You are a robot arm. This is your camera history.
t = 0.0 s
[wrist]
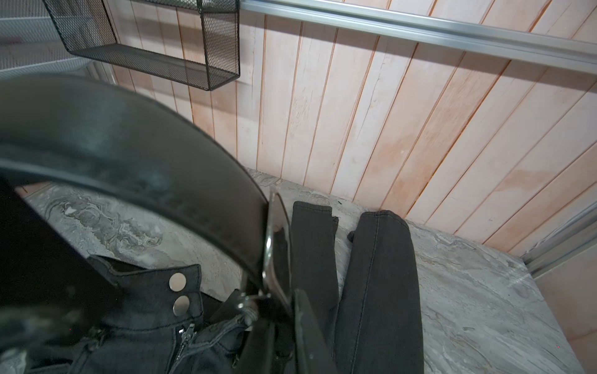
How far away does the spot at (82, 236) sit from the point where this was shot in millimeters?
Roughly 432 millimetres
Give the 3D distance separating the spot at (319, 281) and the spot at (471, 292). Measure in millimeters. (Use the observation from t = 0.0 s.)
Roughly 316 millimetres
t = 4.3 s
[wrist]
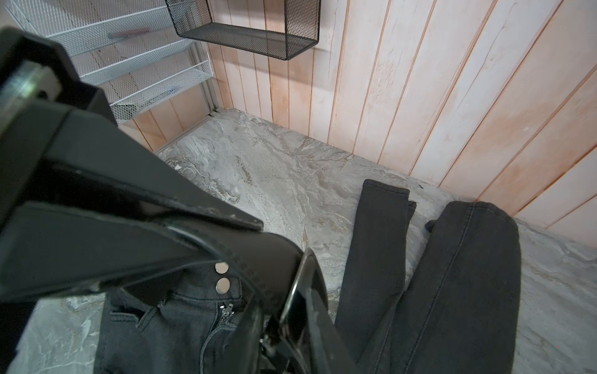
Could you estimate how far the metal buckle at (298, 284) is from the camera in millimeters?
Roughly 86 millimetres
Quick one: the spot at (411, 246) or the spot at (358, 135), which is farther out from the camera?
The spot at (358, 135)
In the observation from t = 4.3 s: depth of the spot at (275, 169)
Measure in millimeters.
Roughly 570 millimetres
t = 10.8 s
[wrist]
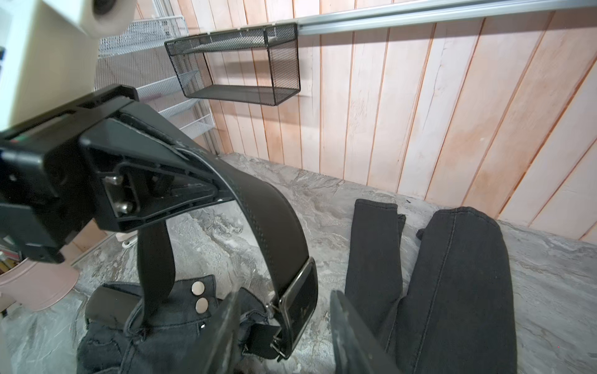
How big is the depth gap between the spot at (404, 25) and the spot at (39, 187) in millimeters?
Roughly 298 millimetres
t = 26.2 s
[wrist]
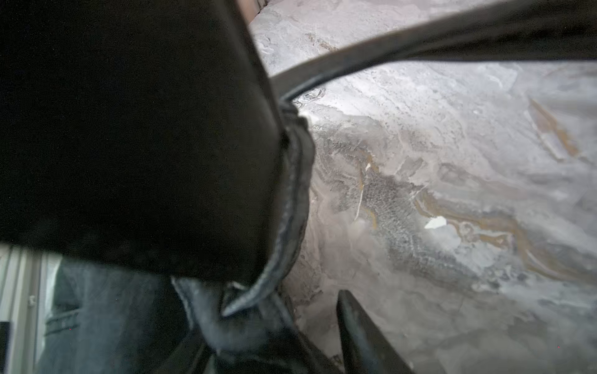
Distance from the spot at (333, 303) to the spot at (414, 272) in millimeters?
Roughly 56 millimetres
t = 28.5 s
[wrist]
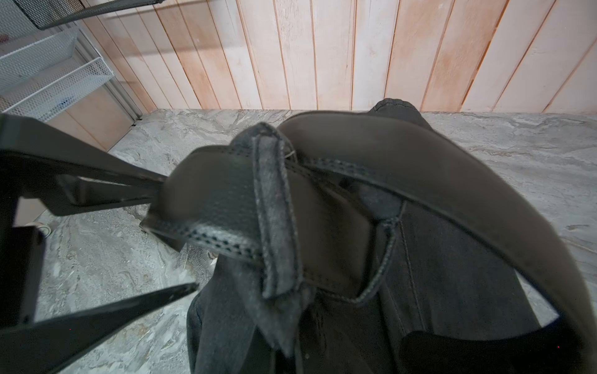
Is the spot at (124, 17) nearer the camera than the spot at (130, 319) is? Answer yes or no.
No
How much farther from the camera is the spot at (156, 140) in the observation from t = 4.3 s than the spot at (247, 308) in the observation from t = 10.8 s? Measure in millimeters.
474 millimetres
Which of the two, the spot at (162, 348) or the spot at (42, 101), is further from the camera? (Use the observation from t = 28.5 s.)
The spot at (42, 101)
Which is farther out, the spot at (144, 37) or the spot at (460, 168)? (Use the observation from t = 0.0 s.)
The spot at (144, 37)
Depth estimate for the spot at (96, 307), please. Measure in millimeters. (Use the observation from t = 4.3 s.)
Roughly 375 millimetres
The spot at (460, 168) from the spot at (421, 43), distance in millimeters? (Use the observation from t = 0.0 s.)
Roughly 247 millimetres
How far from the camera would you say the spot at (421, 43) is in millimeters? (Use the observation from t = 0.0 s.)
Roughly 360 millimetres
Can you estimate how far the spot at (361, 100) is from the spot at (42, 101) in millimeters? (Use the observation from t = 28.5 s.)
Roughly 729 millimetres
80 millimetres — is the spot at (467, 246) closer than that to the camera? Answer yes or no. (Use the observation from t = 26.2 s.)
No
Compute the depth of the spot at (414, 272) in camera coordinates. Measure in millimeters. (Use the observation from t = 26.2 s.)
Roughly 133 millimetres
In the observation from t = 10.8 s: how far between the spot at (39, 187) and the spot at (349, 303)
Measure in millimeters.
Roughly 142 millimetres
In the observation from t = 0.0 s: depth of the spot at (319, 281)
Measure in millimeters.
Roughly 390 millimetres
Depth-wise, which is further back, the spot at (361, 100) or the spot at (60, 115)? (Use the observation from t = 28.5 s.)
The spot at (60, 115)
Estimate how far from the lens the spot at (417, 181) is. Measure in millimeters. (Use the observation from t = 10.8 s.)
Roughly 516 millimetres
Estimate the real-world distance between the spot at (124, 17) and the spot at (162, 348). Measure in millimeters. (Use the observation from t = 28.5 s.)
Roughly 666 millimetres
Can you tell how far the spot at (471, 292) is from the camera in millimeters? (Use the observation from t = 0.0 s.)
Roughly 420 millimetres
